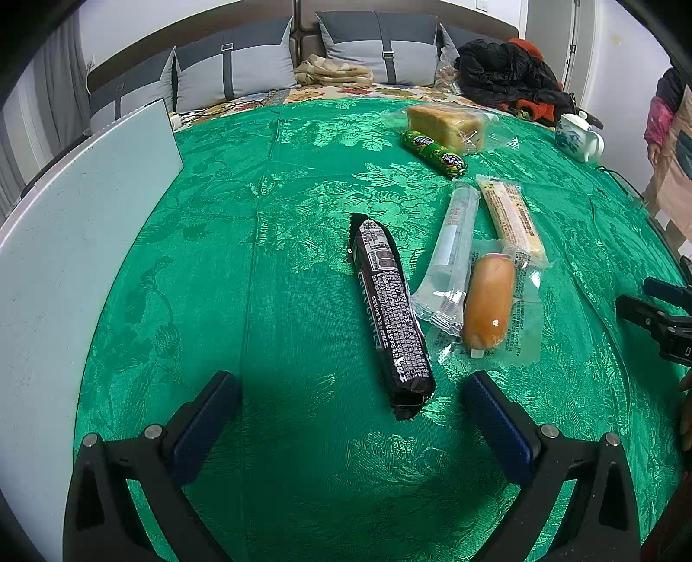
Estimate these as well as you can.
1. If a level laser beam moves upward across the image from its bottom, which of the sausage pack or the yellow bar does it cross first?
The sausage pack
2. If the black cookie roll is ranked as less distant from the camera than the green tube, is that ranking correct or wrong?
Correct
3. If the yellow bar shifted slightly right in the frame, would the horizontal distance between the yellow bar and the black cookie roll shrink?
No
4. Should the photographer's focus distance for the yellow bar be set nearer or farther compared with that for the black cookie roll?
Farther
